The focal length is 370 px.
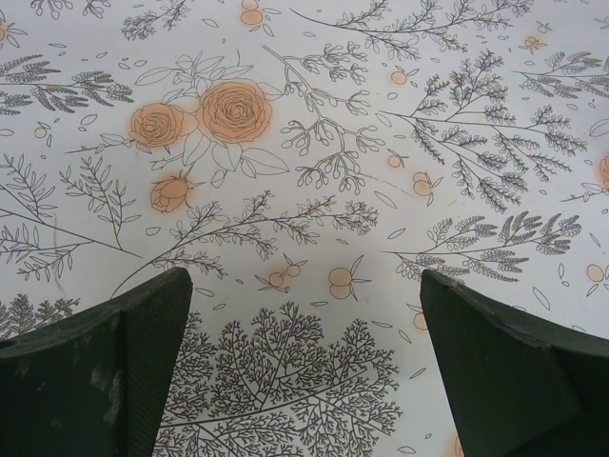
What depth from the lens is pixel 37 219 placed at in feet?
0.572

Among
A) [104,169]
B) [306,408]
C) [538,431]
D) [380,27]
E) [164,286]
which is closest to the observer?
[538,431]

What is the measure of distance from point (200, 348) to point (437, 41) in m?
0.222

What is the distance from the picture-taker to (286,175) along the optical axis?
7.58 inches

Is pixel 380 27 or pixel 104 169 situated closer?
pixel 104 169

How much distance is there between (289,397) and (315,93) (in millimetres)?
157

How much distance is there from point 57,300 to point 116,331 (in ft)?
0.310

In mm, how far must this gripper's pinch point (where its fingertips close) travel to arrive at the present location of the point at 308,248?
34

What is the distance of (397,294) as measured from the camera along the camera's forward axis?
180 mm

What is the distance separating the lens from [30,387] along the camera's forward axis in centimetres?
6.5

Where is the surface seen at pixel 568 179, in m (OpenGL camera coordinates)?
(0.151, 0.028, -0.208)

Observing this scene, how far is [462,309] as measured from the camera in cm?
10.5

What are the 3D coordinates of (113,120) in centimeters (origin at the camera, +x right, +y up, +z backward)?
(-9.8, 5.7, -19.3)

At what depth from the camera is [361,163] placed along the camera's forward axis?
0.651ft

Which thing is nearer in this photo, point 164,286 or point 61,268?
point 164,286

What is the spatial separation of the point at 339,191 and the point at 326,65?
7.9 centimetres

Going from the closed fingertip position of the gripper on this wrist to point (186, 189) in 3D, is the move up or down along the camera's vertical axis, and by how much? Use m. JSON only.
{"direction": "up", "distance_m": 0.038}

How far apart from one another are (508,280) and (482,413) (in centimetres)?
11.2

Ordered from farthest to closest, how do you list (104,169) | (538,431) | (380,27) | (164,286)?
(380,27) > (104,169) > (164,286) > (538,431)

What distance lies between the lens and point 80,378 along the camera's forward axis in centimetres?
7.9

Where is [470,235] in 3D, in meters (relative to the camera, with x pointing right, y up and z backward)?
(0.088, -0.003, -0.192)

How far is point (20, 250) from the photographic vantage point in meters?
0.170

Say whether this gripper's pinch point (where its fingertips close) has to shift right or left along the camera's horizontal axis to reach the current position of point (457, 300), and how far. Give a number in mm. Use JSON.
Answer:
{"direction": "right", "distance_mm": 45}

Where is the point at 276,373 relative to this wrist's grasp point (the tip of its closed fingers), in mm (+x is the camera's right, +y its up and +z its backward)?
(-12, -45, -15)

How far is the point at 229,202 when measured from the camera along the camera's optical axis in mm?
186

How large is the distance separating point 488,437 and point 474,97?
7.47 inches

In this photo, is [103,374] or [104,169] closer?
[103,374]
